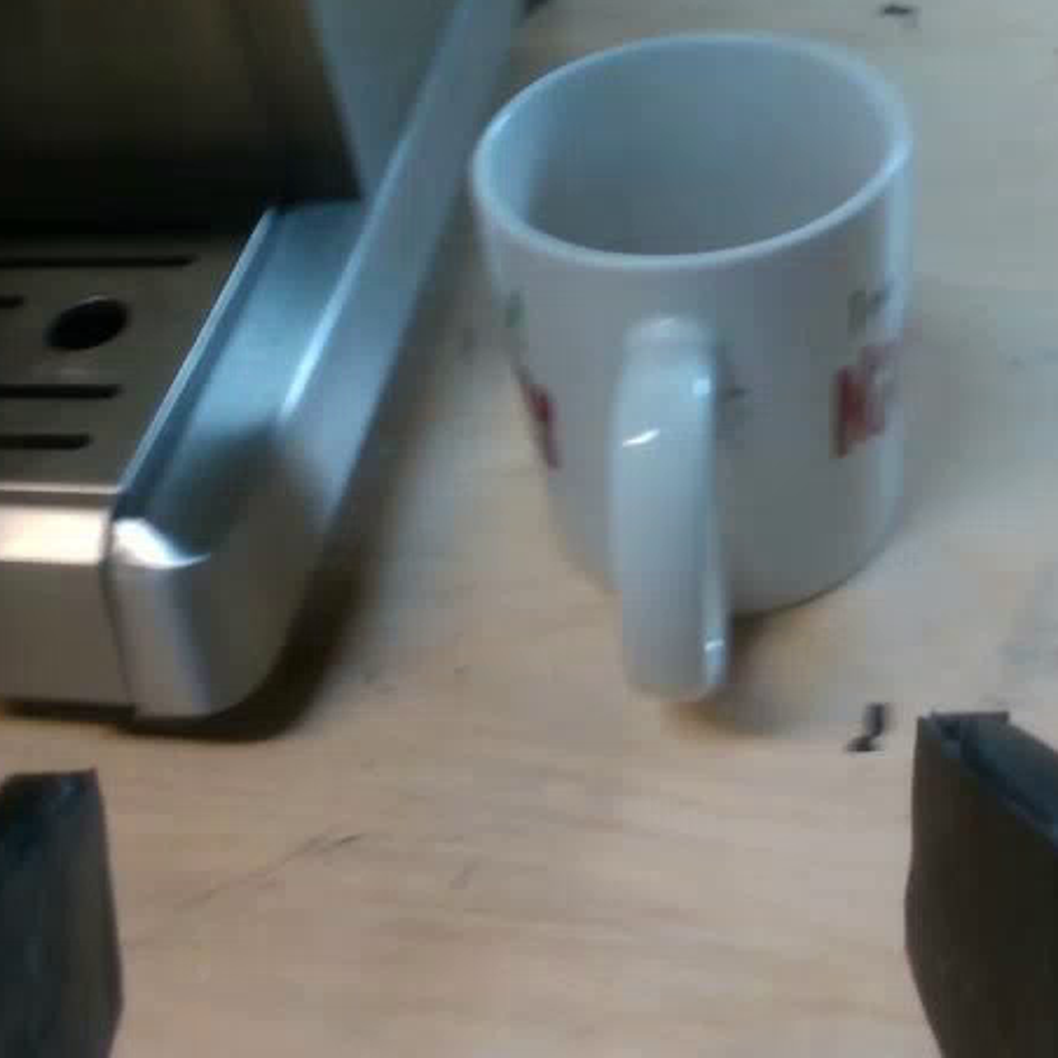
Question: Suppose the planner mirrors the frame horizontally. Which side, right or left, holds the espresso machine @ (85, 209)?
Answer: right

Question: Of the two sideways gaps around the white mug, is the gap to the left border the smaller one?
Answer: no

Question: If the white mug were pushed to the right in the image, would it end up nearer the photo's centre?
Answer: no

